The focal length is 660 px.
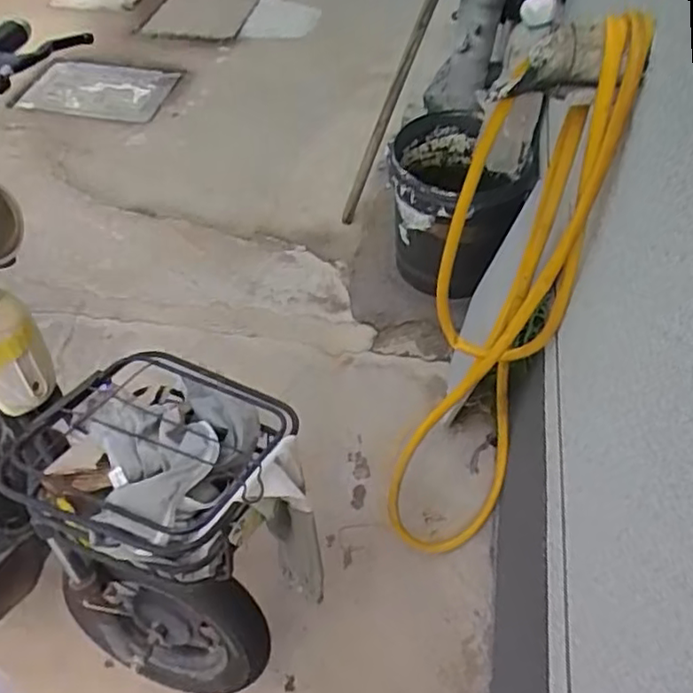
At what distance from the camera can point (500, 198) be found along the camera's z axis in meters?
1.555

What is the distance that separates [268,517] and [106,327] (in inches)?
44.55

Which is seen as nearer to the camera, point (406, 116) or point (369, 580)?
point (369, 580)

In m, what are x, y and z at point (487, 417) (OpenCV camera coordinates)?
(0.352, 0.177, 1.645)

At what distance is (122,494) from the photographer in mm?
785

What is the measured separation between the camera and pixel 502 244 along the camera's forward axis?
1552 mm

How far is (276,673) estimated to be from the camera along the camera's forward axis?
1.265 meters

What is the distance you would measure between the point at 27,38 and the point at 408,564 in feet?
3.857

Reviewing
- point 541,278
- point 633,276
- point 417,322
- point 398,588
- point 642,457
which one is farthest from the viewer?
point 417,322

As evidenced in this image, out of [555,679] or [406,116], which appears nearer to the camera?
[555,679]

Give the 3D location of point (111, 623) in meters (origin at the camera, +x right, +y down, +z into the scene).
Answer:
(-0.371, 0.436, 1.050)

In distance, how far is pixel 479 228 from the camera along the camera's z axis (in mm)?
1547

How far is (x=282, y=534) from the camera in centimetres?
99.5

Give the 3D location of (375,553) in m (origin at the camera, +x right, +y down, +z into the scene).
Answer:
(0.062, 0.445, 1.427)

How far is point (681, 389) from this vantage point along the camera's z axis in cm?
57.9

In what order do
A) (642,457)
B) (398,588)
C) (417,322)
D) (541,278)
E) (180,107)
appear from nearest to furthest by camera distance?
(642,457), (541,278), (398,588), (417,322), (180,107)

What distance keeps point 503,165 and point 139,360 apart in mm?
634

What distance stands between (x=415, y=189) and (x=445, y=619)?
95.6 cm

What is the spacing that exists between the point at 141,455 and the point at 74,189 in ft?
5.700

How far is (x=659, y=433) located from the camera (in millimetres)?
615

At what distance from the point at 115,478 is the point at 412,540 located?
80.3 cm

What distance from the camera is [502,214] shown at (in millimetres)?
1508

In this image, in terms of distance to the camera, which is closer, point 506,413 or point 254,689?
point 254,689
